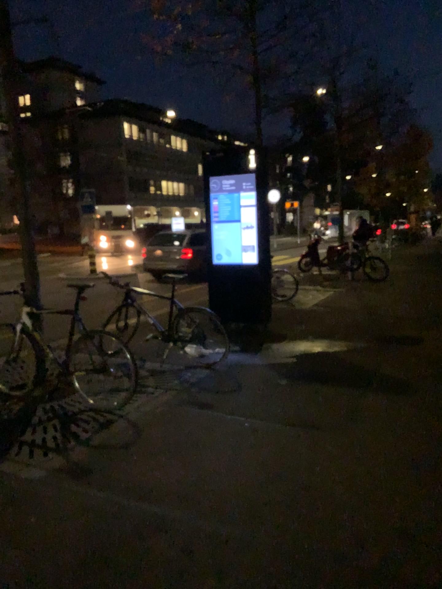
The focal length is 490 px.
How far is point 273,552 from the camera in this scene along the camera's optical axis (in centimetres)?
226

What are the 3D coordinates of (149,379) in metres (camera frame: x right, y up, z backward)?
(-0.68, -0.89, -4.80)

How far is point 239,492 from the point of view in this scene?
108 inches

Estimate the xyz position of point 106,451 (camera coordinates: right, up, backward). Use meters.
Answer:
(-0.76, -1.08, -3.28)

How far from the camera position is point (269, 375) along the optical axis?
15.9ft

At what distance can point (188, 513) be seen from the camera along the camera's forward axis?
8.42 ft

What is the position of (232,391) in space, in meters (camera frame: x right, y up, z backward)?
(0.11, -0.92, -4.41)

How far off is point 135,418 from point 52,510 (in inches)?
50.0

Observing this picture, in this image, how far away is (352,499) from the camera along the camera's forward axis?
8.78 feet

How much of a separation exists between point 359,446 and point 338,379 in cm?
141

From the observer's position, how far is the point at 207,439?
344 centimetres

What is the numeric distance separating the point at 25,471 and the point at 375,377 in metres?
3.19

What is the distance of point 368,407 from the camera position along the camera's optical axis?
3.99m

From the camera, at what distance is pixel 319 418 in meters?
3.78

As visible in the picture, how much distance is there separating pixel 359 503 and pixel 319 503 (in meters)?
0.21

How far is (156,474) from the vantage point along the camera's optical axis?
297 centimetres
